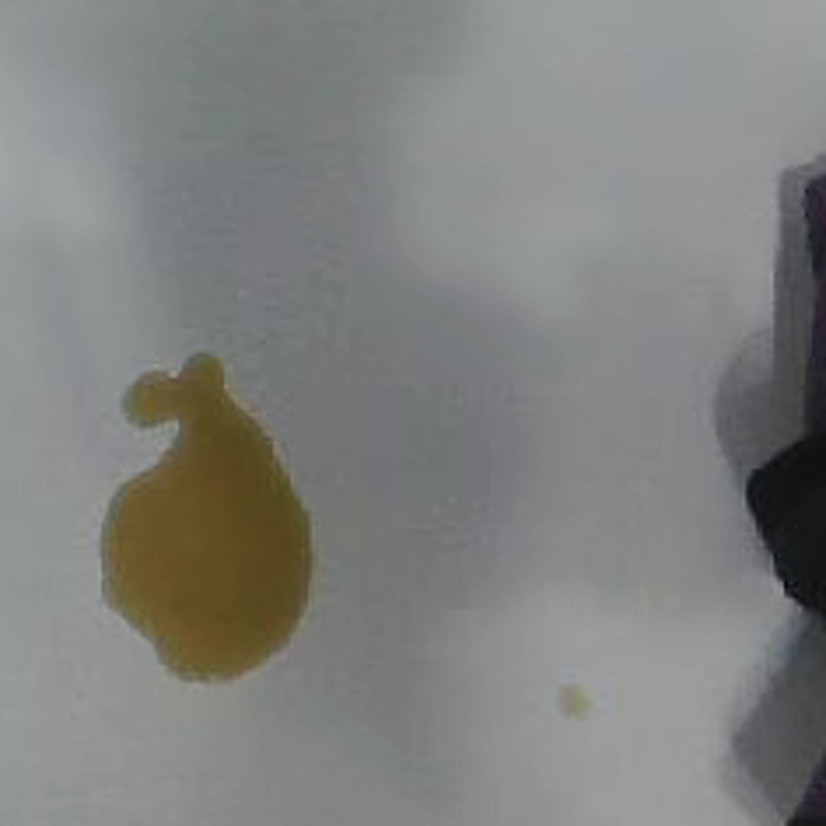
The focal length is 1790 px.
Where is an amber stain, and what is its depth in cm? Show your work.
Position in the image: (208, 537)
Opposite edges: (206, 355), (206, 677)
Apparent size = 677 - 355 = 322 px
Physical size ≈ 5.8 cm
Depth = focal length · physical size / apparent size = 1790 · 5.8 / 322 = 32.2 cm
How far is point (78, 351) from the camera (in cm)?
33.9
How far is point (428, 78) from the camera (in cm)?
31.9
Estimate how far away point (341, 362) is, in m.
0.32
